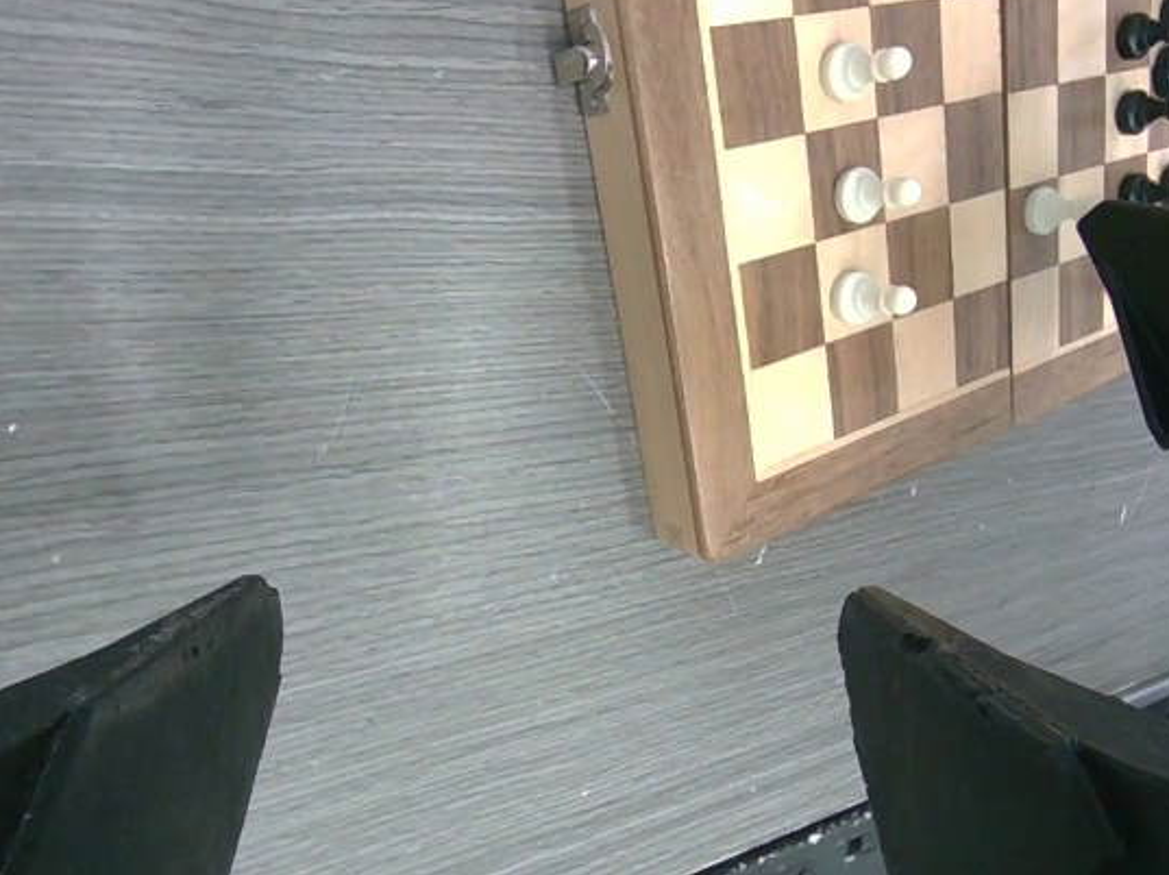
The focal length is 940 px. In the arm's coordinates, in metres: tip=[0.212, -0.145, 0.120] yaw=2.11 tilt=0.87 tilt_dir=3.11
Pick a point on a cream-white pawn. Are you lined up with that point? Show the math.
Cream-white pawn: pixel (863, 299)
Where the gripper would land, going straight down: (332, 494)
Offset right in the image ≈ 0.155 m
Offset up in the image ≈ 0.049 m
Image right, in the arm's axes = (cos(yaw), sin(yaw)) = (cos(2.11), sin(2.11)) = (-0.513, 0.858)
Image up, in the arm's axes = (-sin(yaw), cos(yaw)) = (-0.858, -0.513)
Move = offset right · image right + offset up · image up = 0.155 · (-0.513, 0.858) + 0.049 · (-0.858, -0.513) = (-0.122, 0.108) m
Target = tip + move = (0.212, -0.145) + (-0.122, 0.108) = (0.090, -0.037) m
Length of the move = √((-0.122)² + 0.108²) = 0.163 m
Lined up (within 0.02 m)? 0.163 ≥ 0.02, so no
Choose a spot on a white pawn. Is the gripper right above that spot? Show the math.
White pawn: pixel (858, 66)
Where the gripper would land, going straight down: (332, 494)
Offset right in the image ≈ 0.137 m
Offset up in the image ≈ 0.112 m
Image right, in the arm's axes = (cos(yaw), sin(yaw)) = (cos(2.11), sin(2.11)) = (-0.513, 0.858)
Image up, in the arm's axes = (-sin(yaw), cos(yaw)) = (-0.858, -0.513)
Move = offset right · image right + offset up · image up = 0.137 · (-0.513, 0.858) + 0.112 · (-0.858, -0.513) = (-0.166, 0.060) m
Target = tip + move = (0.212, -0.145) + (-0.166, 0.060) = (0.046, -0.085) m
Length of the move = √((-0.166)² + 0.060²) = 0.177 m
Lined up (within 0.02 m)? 0.177 ≥ 0.02, so no
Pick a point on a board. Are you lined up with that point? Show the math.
Board: pixel (800, 408)
Where the gripper would land, going straight down: (332, 494)
Offset right in the image ≈ 0.136 m
Offset up in the image ≈ 0.017 m
Image right, in the arm's axes = (cos(yaw), sin(yaw)) = (cos(2.11), sin(2.11)) = (-0.513, 0.858)
Image up, in the arm's axes = (-sin(yaw), cos(yaw)) = (-0.858, -0.513)
Move = offset right · image right + offset up · image up = 0.136 · (-0.513, 0.858) + 0.017 · (-0.858, -0.513) = (-0.084, 0.108) m
Target = tip + move = (0.212, -0.145) + (-0.084, 0.108) = (0.128, -0.037) m
Length of the move = √((-0.084)² + 0.108²) = 0.137 m
Lined up (within 0.02 m)? 0.137 ≥ 0.02, so no
